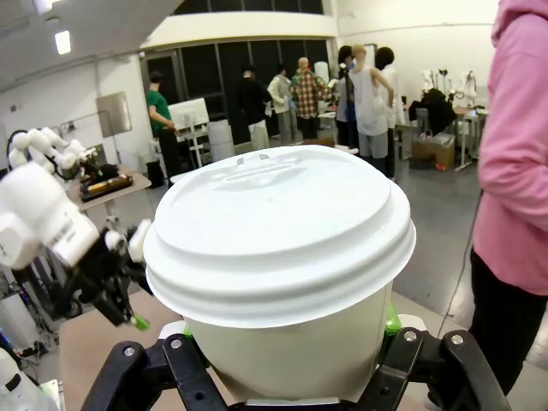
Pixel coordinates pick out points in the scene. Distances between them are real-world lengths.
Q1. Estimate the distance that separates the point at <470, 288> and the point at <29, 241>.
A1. The point at <470, 288> and the point at <29, 241> sit about 2.32 metres from each other.

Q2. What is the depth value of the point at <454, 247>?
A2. The distance between the lens and the point at <454, 247> is 2.31 metres.

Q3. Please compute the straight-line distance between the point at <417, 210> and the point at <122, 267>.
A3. In the real scene, the point at <417, 210> and the point at <122, 267> are separated by 3.11 metres, point to point.

